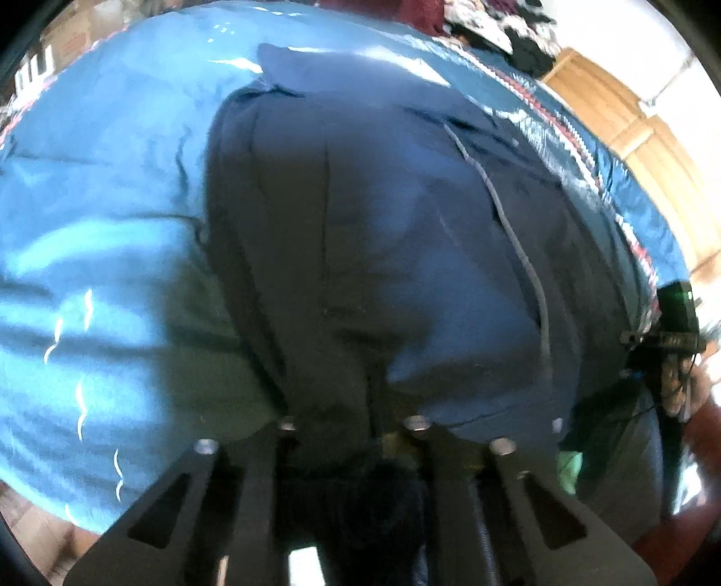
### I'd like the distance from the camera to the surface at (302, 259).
Approximately 5.3 inches

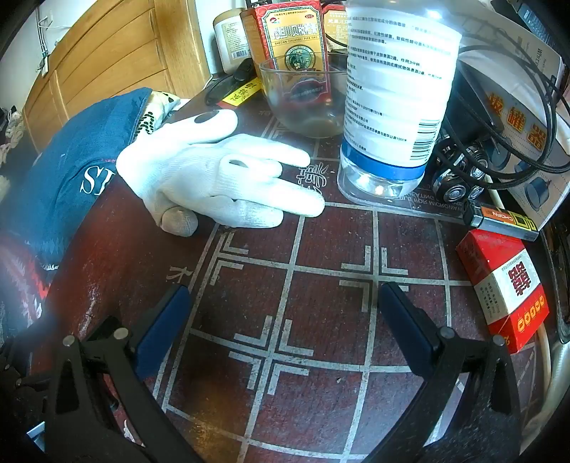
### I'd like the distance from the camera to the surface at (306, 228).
Approximately 6.7 inches

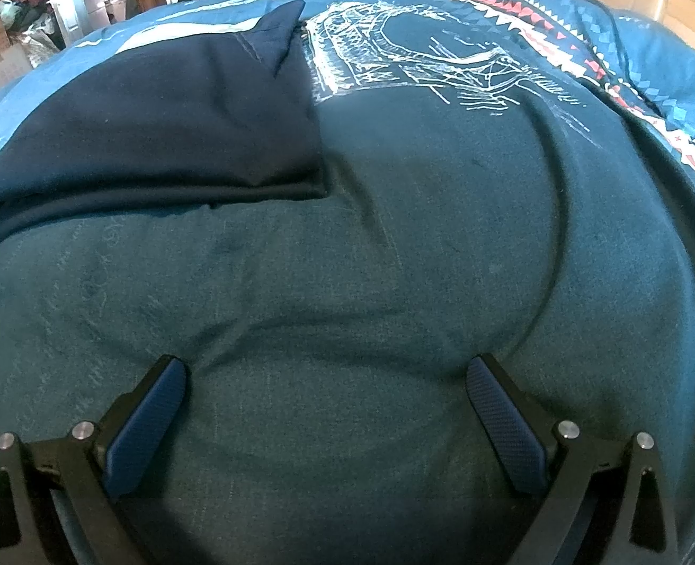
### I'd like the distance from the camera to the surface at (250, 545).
Approximately 2.3 inches

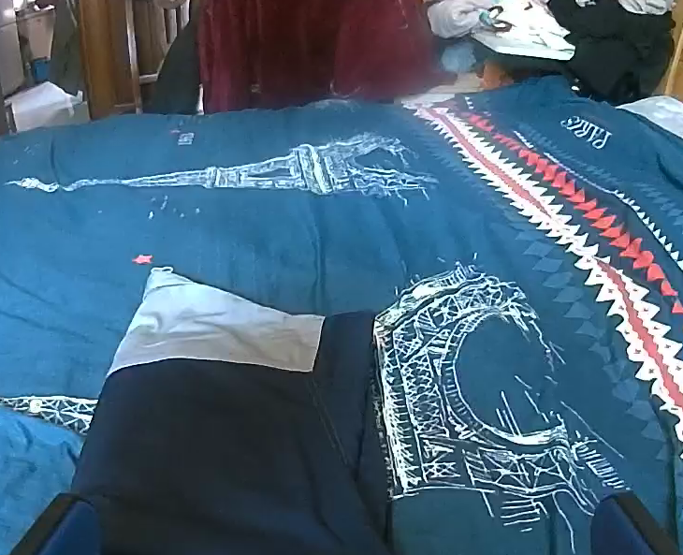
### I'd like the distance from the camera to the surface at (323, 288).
Approximately 26.2 inches

